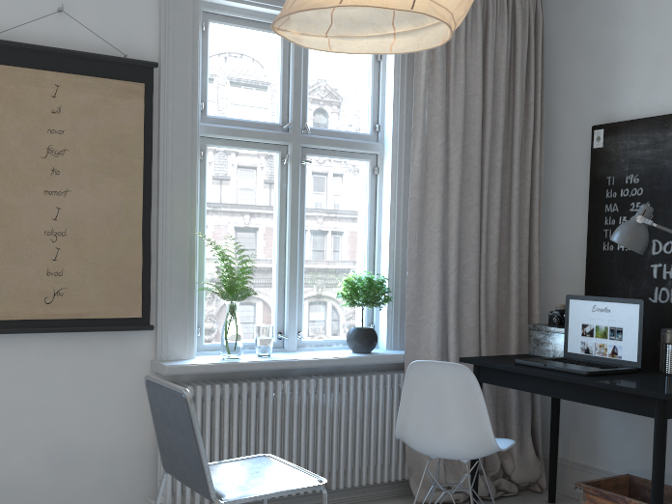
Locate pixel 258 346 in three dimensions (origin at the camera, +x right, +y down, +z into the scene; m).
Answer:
(-0.36, 0.43, 3.90)

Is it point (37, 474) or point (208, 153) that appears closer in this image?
point (37, 474)

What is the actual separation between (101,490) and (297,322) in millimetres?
1208

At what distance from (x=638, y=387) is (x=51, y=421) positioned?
2333mm

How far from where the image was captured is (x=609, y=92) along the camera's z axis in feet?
14.1

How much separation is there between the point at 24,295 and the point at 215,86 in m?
1.30

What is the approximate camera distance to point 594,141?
431 centimetres

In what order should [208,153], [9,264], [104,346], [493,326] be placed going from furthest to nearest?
[493,326]
[208,153]
[104,346]
[9,264]

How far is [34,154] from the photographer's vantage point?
3420mm

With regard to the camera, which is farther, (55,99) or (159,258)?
(159,258)

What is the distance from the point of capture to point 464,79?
4258 millimetres

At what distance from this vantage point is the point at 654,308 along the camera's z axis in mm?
3958

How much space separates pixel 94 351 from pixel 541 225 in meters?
2.37

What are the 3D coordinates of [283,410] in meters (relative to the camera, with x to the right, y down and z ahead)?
(-0.24, 0.73, 3.92)

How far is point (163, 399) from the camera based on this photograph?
2831 mm

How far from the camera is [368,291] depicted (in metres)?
4.12

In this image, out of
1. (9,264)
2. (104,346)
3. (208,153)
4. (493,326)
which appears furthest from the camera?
(493,326)

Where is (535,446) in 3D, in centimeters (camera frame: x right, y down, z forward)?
(106, 103, 449)

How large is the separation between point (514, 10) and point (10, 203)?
2.69 metres

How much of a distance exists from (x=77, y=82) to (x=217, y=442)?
1.62m

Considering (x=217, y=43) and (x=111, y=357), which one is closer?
(x=111, y=357)

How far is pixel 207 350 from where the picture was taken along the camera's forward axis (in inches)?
155

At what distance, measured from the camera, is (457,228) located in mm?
4211
